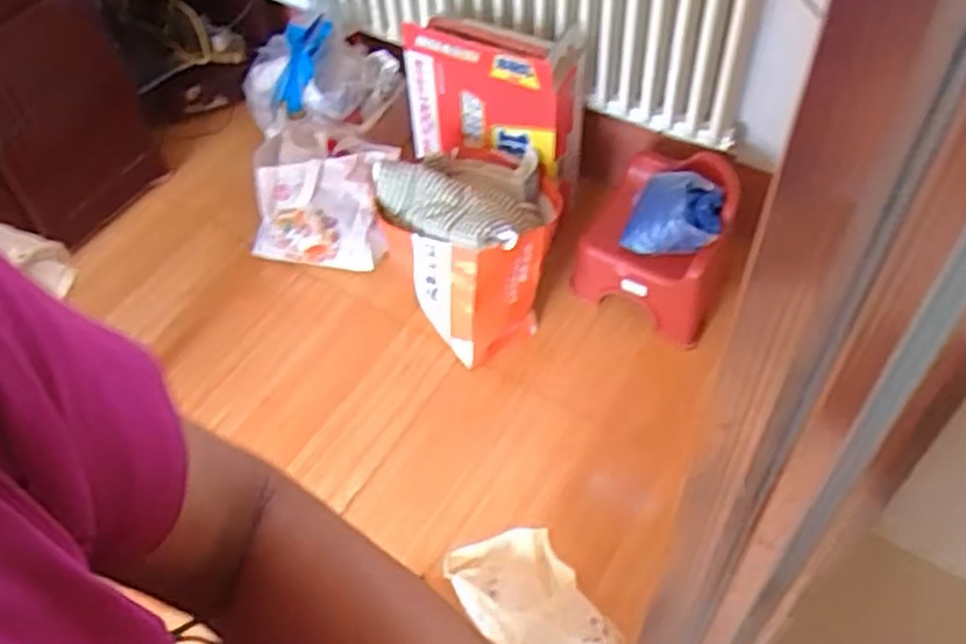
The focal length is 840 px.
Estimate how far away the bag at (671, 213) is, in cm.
167.0
